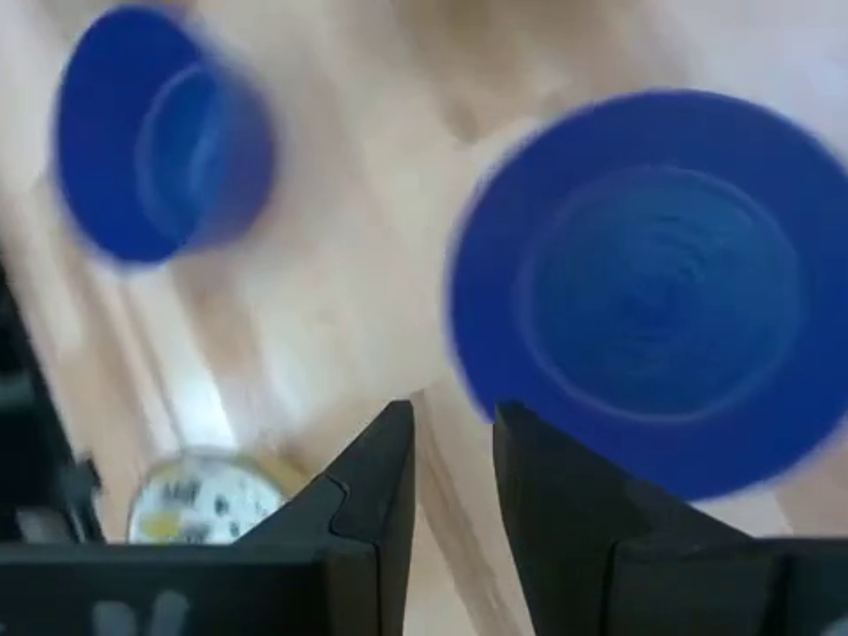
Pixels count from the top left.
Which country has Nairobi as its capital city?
Nairobi is the capital of Kenya.
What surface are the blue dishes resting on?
On a light wooden surface
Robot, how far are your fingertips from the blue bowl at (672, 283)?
13 centimetres.
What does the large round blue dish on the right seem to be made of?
It seems to be made of plastic.
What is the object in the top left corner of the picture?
It is a blue cup or small bowl.
